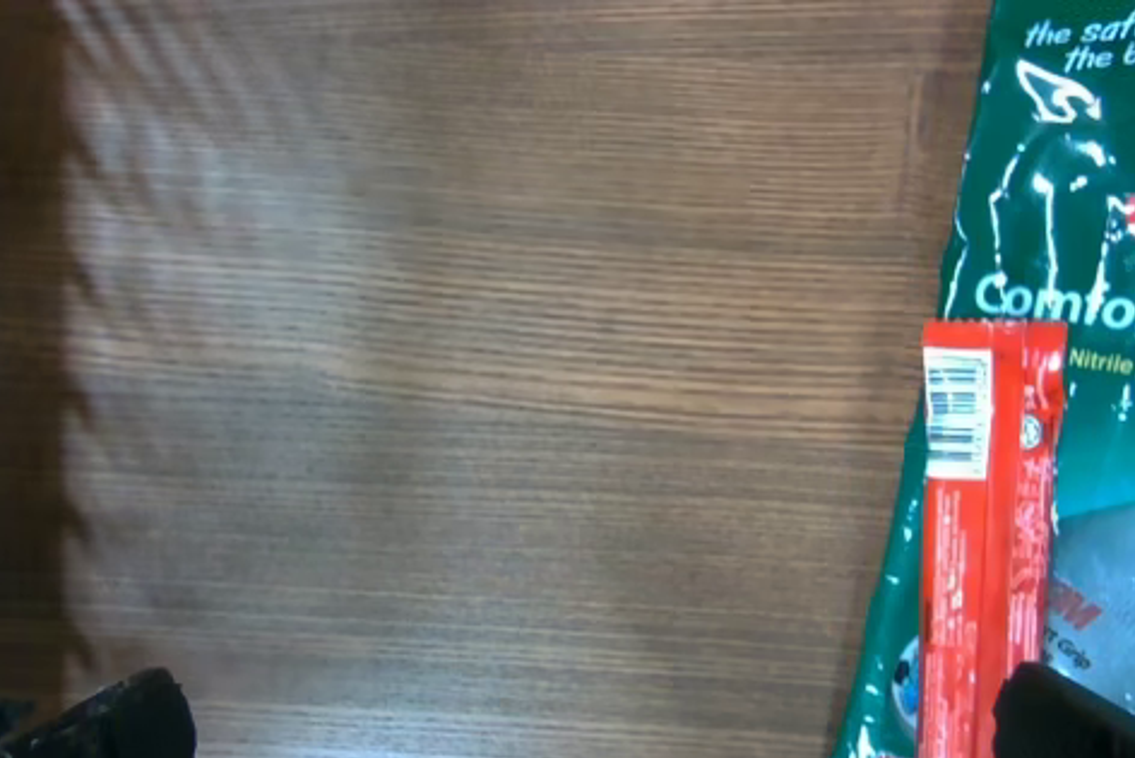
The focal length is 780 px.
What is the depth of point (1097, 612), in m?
0.190
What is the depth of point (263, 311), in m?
0.226
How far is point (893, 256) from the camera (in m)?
0.209
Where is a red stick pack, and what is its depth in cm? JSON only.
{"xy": [994, 554], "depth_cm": 19.1}
